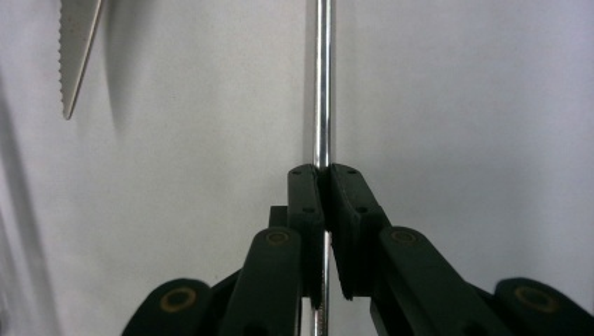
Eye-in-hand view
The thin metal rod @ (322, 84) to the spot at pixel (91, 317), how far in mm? ~132mm
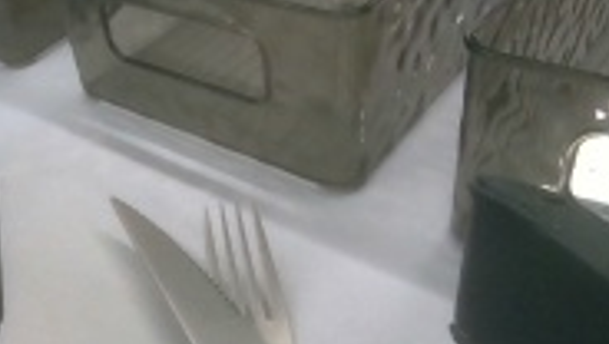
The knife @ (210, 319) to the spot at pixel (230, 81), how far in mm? ~148mm
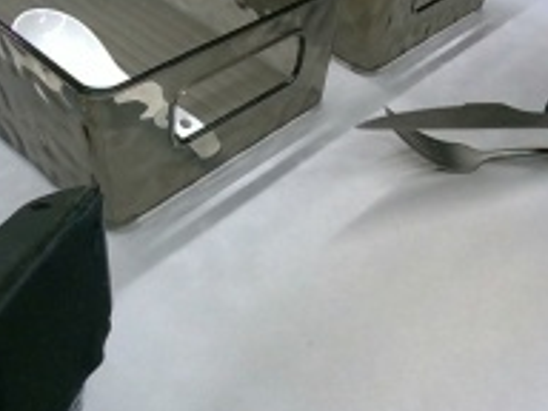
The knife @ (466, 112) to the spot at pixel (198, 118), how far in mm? ~142mm
